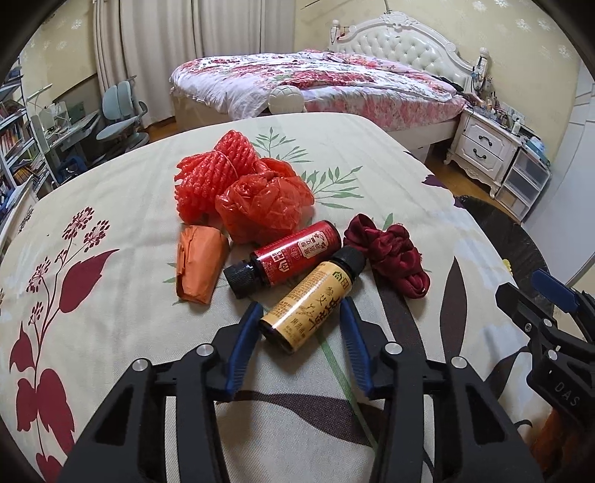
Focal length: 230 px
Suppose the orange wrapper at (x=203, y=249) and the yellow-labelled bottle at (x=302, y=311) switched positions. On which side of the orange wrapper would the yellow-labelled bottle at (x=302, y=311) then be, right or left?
Left.

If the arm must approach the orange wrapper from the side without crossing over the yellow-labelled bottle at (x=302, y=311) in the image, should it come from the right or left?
Left.

